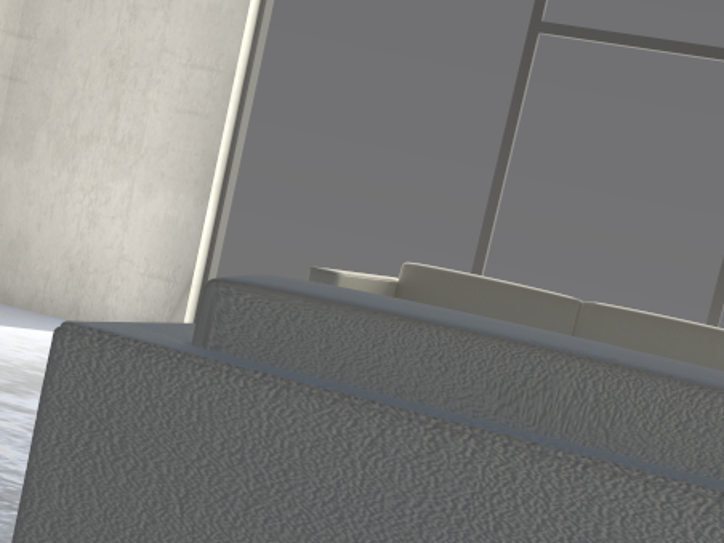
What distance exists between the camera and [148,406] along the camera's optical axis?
1039 mm

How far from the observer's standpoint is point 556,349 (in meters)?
1.02

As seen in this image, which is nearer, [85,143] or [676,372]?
[676,372]

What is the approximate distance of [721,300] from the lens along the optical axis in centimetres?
613

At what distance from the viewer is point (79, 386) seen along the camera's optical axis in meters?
1.06

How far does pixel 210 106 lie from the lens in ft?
21.9

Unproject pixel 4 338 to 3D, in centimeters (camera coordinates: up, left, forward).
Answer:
(-27, 144, 563)

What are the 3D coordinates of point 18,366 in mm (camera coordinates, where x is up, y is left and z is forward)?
(-332, 1219, 4955)

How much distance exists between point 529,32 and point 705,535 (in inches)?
223

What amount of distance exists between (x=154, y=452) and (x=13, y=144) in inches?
244

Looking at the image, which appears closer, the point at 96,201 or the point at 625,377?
the point at 625,377

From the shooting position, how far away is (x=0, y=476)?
3.15 metres

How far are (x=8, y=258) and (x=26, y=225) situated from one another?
0.19 metres

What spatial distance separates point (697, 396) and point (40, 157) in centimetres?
625

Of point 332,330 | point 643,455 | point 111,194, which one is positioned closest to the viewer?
point 643,455

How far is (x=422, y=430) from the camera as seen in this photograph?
3.21ft

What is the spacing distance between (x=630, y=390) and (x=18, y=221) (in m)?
6.27

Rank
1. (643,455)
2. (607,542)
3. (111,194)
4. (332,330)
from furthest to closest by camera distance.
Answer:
(111,194), (332,330), (643,455), (607,542)

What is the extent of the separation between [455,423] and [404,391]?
0.08 metres

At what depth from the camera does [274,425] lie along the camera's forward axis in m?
1.01

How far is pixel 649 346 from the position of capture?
4.28 meters

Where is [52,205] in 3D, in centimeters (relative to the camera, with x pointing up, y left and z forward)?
(33, 152, 691)

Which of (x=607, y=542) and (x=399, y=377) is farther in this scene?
(x=399, y=377)
